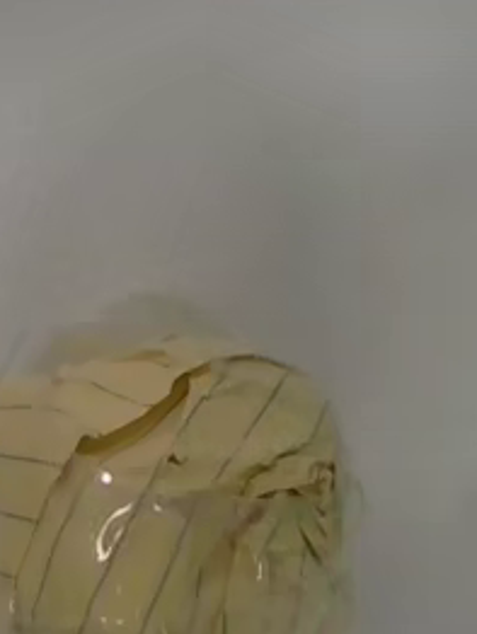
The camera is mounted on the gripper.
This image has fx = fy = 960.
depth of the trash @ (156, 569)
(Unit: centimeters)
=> 12.3 centimetres.
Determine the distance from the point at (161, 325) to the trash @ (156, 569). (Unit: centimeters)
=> 6.7 centimetres.
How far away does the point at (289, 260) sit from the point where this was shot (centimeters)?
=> 18.6 centimetres.
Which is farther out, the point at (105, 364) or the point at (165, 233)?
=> The point at (165, 233).
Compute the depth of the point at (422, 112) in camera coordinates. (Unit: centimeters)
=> 19.0 centimetres.
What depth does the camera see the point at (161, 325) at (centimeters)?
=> 18.2 centimetres.
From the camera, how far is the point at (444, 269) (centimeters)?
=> 19.3 centimetres.
